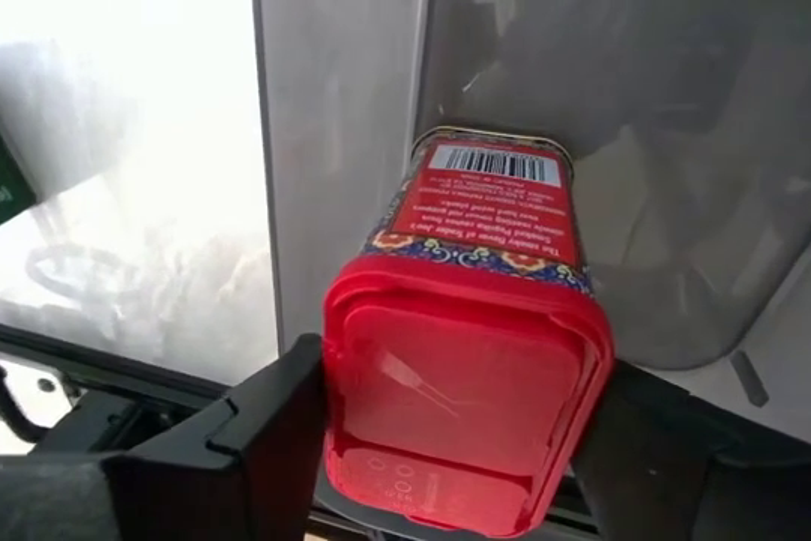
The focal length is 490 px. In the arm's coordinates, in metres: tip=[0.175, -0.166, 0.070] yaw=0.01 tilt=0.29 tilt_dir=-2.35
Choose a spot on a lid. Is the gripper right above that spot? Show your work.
Lid: pixel (340, 398)
Going straight down, the gripper lands at: (436, 362)
Gap right in the picture ≈ -0.014 m
Gap up in the picture ≈ 0.010 m, ignoring height (the point only appears below the landing spot because of the viewpoint)
Picture right, in the arm's axes = (cos(yaw), sin(yaw)) = (cos(0.01), sin(0.01)) = (1.000, 0.010)
Picture up, in the arm's axes = (-sin(yaw), cos(yaw)) = (-0.010, 1.000)
Move = gap right * picture right + gap up * picture up = -0.014 * (1.000, 0.010) + 0.010 * (-0.010, 1.000) = (-0.014, 0.010) m
Goal = tip + move = (0.175, -0.166) + (-0.014, 0.010) = (0.161, -0.156) m
Distance to move = sqrt((-0.014)^2 + 0.010^2) = 0.017 m
Lined up (within 0.02 m)? 0.017 < 0.02, so yes
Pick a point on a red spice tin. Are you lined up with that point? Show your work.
Red spice tin: pixel (470, 392)
Going straight down, the gripper lands at: (436, 362)
Gap right in the picture ≈ 0.008 m
Gap up in the picture ≈ 0.016 m, ignoring height (the point only appears below the landing spot because of the viewpoint)
Picture right, in the arm's axes = (cos(yaw), sin(yaw)) = (cos(0.01), sin(0.01)) = (1.000, 0.010)
Picture up, in the arm's axes = (-sin(yaw), cos(yaw)) = (-0.010, 1.000)
Move = gap right * picture right + gap up * picture up = 0.008 * (1.000, 0.010) + 0.016 * (-0.010, 1.000) = (0.008, 0.016) m
Goal = tip + move = (0.175, -0.166) + (0.008, 0.016) = (0.183, -0.150) m
Distance to move = sqrt(0.008^2 + 0.016^2) = 0.018 m
Lined up (within 0.02 m)? 0.018 < 0.02, so yes
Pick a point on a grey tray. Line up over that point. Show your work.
Grey tray: pixel (748, 179)
Going straight down, the gripper lands at: (436, 362)
Gap right in the picture ≈ 0.084 m
Gap up in the picture ≈ 0.021 m
Picture right, in the arm's axes = (cos(yaw), sin(yaw)) = (cos(0.01), sin(0.01)) = (1.000, 0.010)
Picture up, in the arm's axes = (-sin(yaw), cos(yaw)) = (-0.010, 1.000)
Move = gap right * picture right + gap up * picture up = 0.084 * (1.000, 0.010) + 0.021 * (-0.010, 1.000) = (0.084, 0.022) m
Goal = tip + move = (0.175, -0.166) + (0.084, 0.022) = (0.259, -0.144) m
Distance to move = sqrt(0.084^2 + 0.022^2) = 0.087 m
Lined up before the move (within 0.02 m)? 0.087 >= 0.02, so no
